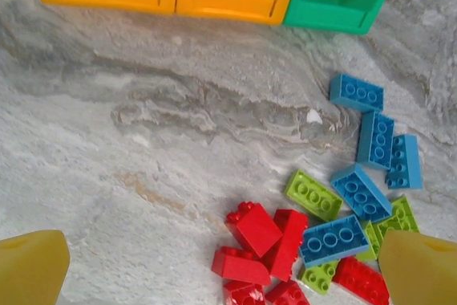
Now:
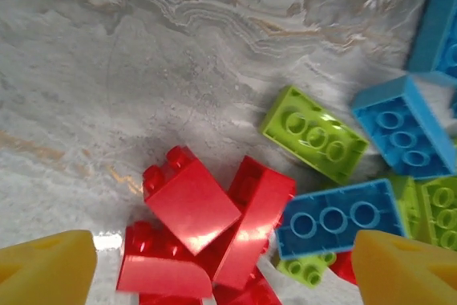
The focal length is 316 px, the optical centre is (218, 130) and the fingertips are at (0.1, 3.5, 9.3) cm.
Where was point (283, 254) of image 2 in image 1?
[306, 261]
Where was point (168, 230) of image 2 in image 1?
[246, 242]
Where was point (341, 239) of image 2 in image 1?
[336, 250]
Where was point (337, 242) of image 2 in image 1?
[334, 252]
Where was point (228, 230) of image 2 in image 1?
[275, 246]
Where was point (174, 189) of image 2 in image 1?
[247, 220]
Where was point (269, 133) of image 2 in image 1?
[290, 194]
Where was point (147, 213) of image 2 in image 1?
[227, 242]
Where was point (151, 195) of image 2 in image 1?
[236, 224]
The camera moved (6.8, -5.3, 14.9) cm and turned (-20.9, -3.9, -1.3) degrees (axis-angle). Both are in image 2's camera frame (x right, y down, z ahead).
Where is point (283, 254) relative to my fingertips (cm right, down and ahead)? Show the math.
In image 1: (306, 261)
Lens distortion: small
With the camera's turn undone = (306, 261) rotated by (20.9, 3.9, 1.3) degrees = (320, 142)
Parallax in y = 142 − 254 = -112 px
Pixels from centre = 142 − 130 = 12 px
Depth = (focal length × move down − pixels from centre × move ahead) ÷ parallax = (316 × (-5.3) − 12 × 14.9) ÷ (-112) = (-1674.8 − 178.8) ÷ (-112) = -1853.6 ÷ (-112) = 16.6 cm
Right of the camera = (x − centre x) × depth ÷ focal length = (283 − 218) × 16.6 ÷ 316 = 3.4 cm
Down from the camera = (y − centre y) × depth ÷ focal length = (254 − 130) × 16.6 ÷ 316 = 6.5 cm
Offset = (right, down, depth) − fingertips = (3.4, 6.5, 16.6) − (0.1, 3.5, 9.3) = (3.3, 3.0, 7.3) cm
Between the fingers? no
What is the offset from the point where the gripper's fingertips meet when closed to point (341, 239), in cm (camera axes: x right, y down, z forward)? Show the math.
In image 1: (336, 250)
Lens distortion: small
With the camera's turn undone = (336, 250) rotated by (20.9, 3.9, 1.3) degrees = (351, 134)
Parallax in y = 134 − 239 = -105 px
Pixels from centre = 134 − 130 = 4 px
Depth = (focal length × move down − pixels from centre × move ahead) ÷ parallax = (316 × (-5.3) − 4 × 14.9) ÷ (-105) = (-1674.8 − 59.6) ÷ (-105) = -1734.4 ÷ (-105) = 16.5 cm
Right of the camera = (x − centre x) × depth ÷ focal length = (341 − 218) × 16.5 ÷ 316 = 6.4 cm
Down from the camera = (y − centre y) × depth ÷ focal length = (239 − 130) × 16.5 ÷ 316 = 5.7 cm
Offset = (right, down, depth) − fingertips = (6.4, 5.7, 16.5) − (0.1, 3.5, 9.3) = (6.3, 2.2, 7.2) cm
Between the fingers? no
